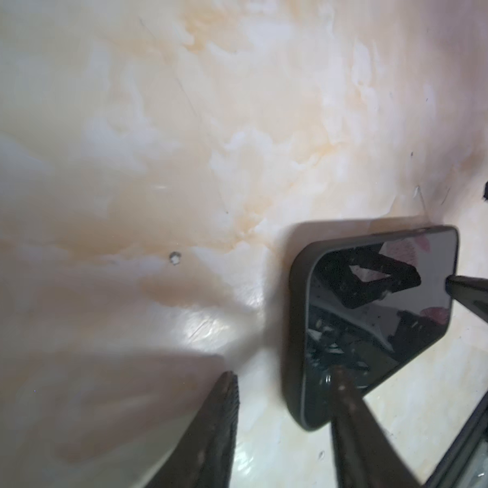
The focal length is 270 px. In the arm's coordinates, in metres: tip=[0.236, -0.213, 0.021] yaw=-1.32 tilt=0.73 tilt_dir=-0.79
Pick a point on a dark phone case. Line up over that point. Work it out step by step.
Dark phone case: at (295, 338)
Spot straight below the gripper: (255, 370)
Offset right in the image ≈ 0.014 m
Offset up in the image ≈ 0.011 m
Image right, in the arm's axes = (cos(yaw), sin(yaw)) = (cos(-1.32), sin(-1.32)) = (0.248, -0.969)
Image up, in the arm's axes = (-sin(yaw), cos(yaw)) = (0.969, 0.248)
Move = offset right · image right + offset up · image up = 0.014 · (0.248, -0.969) + 0.011 · (0.969, 0.248) = (0.014, -0.011) m
Goal = tip + move = (0.236, -0.213) + (0.014, -0.011) = (0.250, -0.224) m
Distance to move = √(0.014² + (-0.011)²) = 0.018 m
Lined up before the move (within 0.02 m)? 0.018 < 0.02, so yes
